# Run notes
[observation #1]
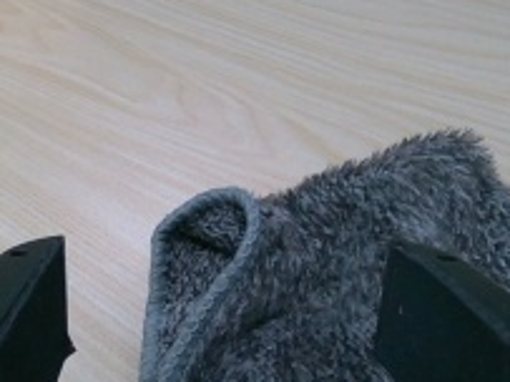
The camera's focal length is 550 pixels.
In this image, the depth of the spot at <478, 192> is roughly 18.0cm.
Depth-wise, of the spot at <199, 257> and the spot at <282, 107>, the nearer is the spot at <199, 257>.
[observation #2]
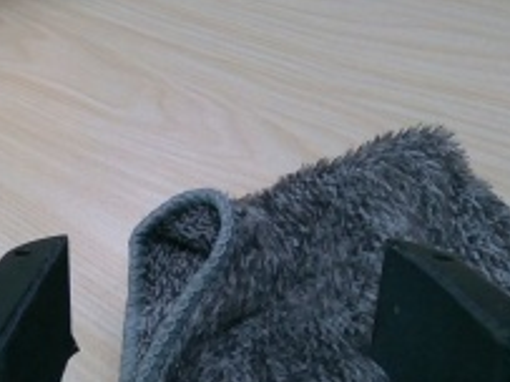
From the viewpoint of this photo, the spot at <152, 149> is 23.1cm away.
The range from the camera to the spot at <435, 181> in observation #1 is 17.0cm.
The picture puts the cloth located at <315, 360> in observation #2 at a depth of 13.2cm.
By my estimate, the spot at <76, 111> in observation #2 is 25.1cm from the camera.
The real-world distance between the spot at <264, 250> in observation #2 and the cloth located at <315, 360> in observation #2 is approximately 4.0cm.
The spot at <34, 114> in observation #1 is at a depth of 24.4cm.
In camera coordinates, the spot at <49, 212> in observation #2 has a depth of 20.3cm.
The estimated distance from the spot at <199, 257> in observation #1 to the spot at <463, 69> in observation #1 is 17.5cm.
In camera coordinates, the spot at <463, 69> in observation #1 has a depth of 27.4cm.
